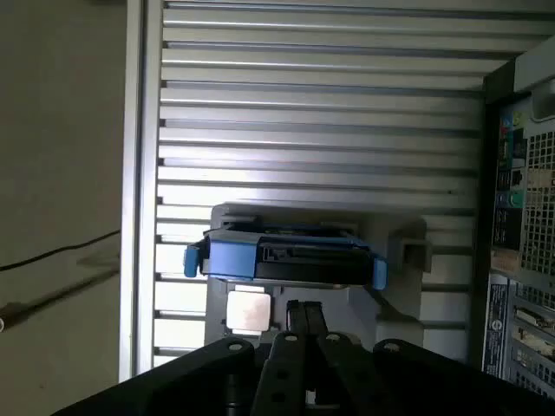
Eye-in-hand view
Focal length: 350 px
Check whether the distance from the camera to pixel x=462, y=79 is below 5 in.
no
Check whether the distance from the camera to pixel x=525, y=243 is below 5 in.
no
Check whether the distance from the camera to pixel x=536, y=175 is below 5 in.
no
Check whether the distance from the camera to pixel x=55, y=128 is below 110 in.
yes
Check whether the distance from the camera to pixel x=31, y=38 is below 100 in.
yes
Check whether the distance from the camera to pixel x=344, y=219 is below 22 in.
yes
